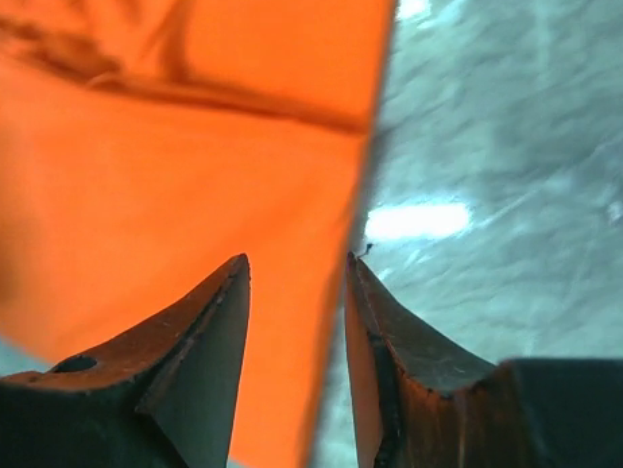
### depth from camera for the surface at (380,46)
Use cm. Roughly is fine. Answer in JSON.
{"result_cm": 18}

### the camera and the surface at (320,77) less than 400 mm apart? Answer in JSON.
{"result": true}

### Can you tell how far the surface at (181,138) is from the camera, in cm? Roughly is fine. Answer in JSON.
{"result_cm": 21}

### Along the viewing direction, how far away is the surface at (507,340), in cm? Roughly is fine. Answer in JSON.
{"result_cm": 20}

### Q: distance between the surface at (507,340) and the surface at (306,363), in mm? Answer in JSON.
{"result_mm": 87}

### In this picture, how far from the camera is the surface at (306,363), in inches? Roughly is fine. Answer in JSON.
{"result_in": 9}

